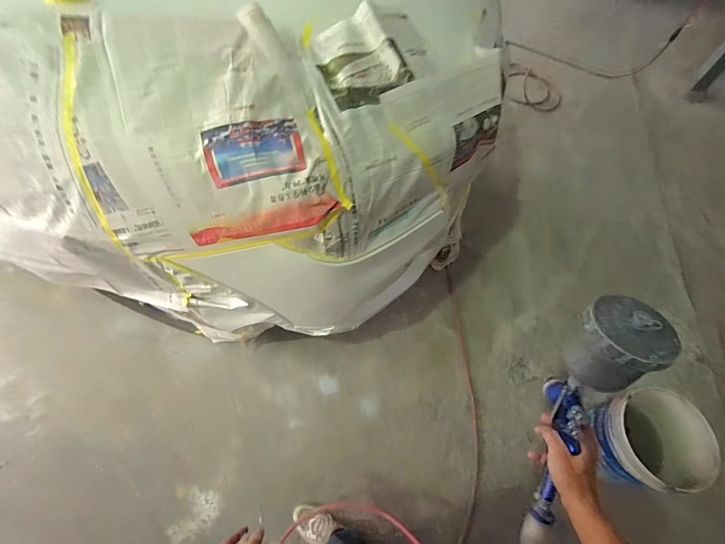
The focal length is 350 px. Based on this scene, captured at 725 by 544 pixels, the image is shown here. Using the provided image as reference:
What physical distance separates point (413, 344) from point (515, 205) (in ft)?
2.846

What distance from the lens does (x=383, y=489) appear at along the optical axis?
1.229 meters

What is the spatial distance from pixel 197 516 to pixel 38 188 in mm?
1101

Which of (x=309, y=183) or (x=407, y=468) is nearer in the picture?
(x=309, y=183)

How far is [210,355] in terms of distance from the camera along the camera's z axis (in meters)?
1.512

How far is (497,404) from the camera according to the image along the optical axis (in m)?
1.388

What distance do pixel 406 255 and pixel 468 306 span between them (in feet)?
1.826

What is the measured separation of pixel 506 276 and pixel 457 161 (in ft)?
3.136

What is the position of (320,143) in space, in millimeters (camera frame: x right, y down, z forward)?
(-81, -252, 696)

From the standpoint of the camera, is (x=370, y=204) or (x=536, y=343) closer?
(x=370, y=204)

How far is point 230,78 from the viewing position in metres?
0.684

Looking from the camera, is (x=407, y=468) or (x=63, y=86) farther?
(x=407, y=468)

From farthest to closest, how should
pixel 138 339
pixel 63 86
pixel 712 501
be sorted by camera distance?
1. pixel 138 339
2. pixel 712 501
3. pixel 63 86

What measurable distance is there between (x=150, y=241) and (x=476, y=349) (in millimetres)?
1257

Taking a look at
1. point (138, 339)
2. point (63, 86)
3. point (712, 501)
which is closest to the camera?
point (63, 86)

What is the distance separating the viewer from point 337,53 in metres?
0.746

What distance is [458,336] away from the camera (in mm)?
1529

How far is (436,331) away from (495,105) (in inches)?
38.30

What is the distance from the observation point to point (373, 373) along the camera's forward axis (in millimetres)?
1449

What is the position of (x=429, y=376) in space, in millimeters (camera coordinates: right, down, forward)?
(283, 439, 1464)

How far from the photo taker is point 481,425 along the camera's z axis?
135.0 cm

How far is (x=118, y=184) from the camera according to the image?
707 mm

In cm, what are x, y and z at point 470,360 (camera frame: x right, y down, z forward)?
(46.4, 37.8, 147.7)
